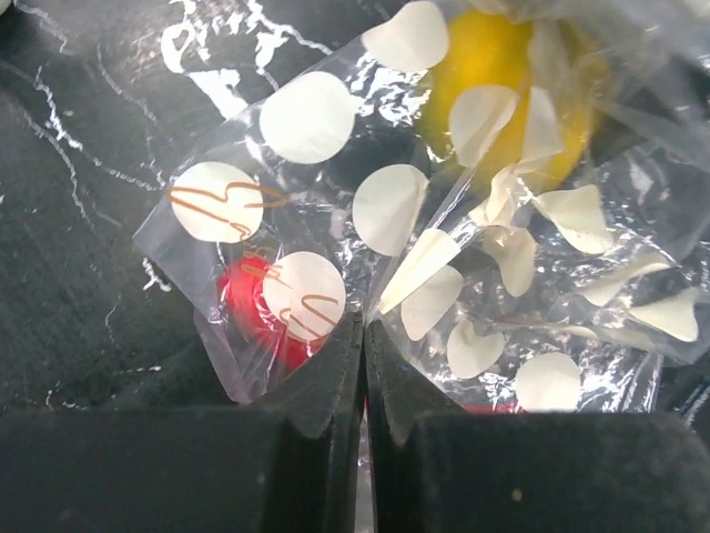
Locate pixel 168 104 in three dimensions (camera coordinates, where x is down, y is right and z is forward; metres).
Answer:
(-0.067, -0.078, 0.203)

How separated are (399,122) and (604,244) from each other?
7.6cm

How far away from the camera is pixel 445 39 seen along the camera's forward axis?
153 mm

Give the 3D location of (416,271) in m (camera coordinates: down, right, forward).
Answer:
(0.002, 0.018, 0.141)

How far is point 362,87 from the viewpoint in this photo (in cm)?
15.4

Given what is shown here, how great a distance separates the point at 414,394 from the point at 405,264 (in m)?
0.07

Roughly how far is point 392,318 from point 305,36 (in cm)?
14.9

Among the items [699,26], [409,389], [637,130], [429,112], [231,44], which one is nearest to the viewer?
[409,389]

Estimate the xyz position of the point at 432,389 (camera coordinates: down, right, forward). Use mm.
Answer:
(23, 14, 88)

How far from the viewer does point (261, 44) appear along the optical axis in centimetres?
21.7

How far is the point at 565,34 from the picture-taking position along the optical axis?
0.14m

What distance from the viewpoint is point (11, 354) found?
0.18 m

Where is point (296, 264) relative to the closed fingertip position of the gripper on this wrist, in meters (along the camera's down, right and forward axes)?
(-0.020, -0.021, 0.010)

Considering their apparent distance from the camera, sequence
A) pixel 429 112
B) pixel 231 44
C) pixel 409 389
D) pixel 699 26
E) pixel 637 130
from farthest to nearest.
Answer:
pixel 231 44 → pixel 429 112 → pixel 637 130 → pixel 699 26 → pixel 409 389

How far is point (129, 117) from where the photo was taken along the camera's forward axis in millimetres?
198

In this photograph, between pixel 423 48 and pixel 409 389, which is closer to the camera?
pixel 409 389

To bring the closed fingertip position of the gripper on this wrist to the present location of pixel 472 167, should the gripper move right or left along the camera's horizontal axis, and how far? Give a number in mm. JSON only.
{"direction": "right", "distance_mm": 35}

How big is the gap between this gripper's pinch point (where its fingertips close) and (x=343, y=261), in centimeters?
2.3

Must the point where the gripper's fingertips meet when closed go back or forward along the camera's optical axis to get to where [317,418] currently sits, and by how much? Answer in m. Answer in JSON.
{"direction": "back", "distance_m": 0.076}

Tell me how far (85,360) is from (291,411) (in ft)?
0.46

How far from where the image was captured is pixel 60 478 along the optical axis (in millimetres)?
31

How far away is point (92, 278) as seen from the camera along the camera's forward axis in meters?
0.19

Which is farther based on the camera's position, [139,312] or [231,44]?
[231,44]

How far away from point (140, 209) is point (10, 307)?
0.06m

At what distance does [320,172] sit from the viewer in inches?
6.16

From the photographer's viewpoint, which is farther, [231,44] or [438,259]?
[231,44]

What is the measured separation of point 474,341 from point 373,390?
85 millimetres
